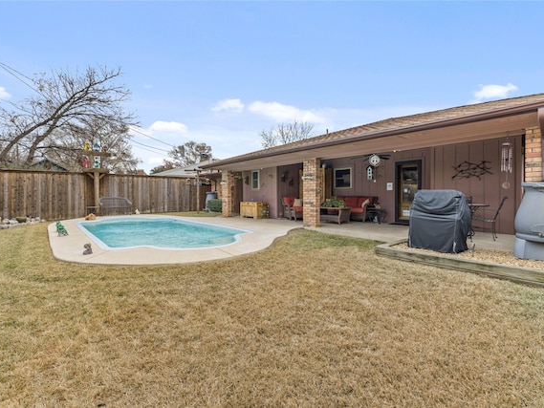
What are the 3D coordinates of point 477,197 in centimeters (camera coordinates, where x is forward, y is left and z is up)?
(693, -529, 17)

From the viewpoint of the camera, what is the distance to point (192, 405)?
153 centimetres

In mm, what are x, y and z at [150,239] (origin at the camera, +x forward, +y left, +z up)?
(7535, 3332, -971)

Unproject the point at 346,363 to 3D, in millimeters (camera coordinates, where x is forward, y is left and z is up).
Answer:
(1869, -514, -1100)

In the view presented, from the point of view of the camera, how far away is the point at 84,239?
6221 mm

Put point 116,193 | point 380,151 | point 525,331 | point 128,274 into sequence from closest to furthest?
point 525,331 < point 128,274 < point 380,151 < point 116,193

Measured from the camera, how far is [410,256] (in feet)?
14.1

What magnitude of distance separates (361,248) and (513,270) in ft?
7.24

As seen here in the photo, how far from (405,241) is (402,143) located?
232 cm

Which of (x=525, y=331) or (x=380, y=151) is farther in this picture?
(x=380, y=151)

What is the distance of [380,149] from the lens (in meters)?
6.79

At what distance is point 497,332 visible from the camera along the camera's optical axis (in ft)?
7.20

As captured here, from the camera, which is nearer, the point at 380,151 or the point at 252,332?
the point at 252,332

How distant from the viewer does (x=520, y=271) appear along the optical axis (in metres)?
3.27

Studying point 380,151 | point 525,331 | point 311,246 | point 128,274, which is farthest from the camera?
point 380,151

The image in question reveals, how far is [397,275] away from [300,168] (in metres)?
7.92

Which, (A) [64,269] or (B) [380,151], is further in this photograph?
(B) [380,151]

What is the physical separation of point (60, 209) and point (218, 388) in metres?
12.7

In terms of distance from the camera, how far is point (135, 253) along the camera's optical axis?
473 cm

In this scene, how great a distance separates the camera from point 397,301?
282cm

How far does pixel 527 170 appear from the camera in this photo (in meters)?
4.02

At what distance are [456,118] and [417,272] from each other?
8.58 ft

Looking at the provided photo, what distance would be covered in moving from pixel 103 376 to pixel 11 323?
137 centimetres
